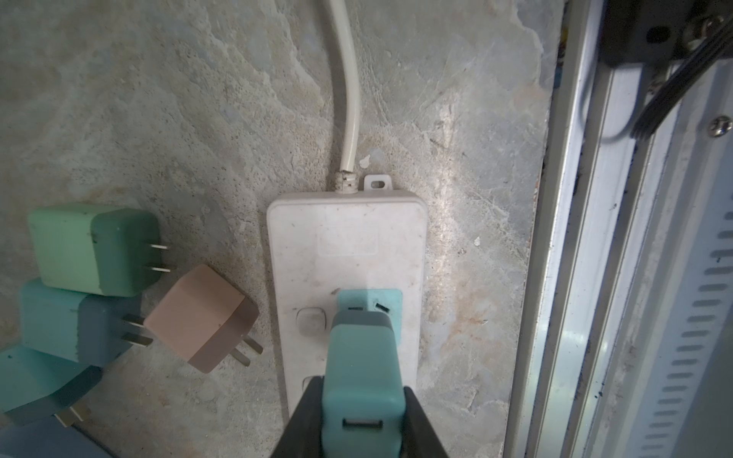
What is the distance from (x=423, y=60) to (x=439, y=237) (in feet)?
0.297

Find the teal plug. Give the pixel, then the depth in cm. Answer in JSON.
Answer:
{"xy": [361, 357], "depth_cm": 8.7}

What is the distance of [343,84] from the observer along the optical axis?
0.133m

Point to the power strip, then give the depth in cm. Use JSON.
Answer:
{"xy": [344, 245], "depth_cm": 12.6}

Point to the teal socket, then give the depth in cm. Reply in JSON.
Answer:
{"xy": [390, 300], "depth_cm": 13.5}

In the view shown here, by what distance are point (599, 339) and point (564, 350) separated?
0.025 m

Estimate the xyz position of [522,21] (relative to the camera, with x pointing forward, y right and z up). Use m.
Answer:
(0.127, 0.084, 0.103)

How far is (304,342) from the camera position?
5.56 inches

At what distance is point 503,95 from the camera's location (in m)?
0.137

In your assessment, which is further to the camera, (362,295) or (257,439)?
(257,439)

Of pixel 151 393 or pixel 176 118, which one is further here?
pixel 151 393

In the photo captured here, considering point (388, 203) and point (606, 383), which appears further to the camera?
point (606, 383)

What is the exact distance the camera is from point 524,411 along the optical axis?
19.8 cm

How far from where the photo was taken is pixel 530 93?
137 millimetres

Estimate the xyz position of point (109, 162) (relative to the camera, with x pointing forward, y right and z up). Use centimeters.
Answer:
(14.1, -13.4, 4.2)

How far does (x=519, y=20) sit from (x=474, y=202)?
86 mm

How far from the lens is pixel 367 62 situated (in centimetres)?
13.0

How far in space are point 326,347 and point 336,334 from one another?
0.050 m

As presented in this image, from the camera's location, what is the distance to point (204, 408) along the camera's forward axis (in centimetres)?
19.1

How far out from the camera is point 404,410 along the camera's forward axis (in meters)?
0.075
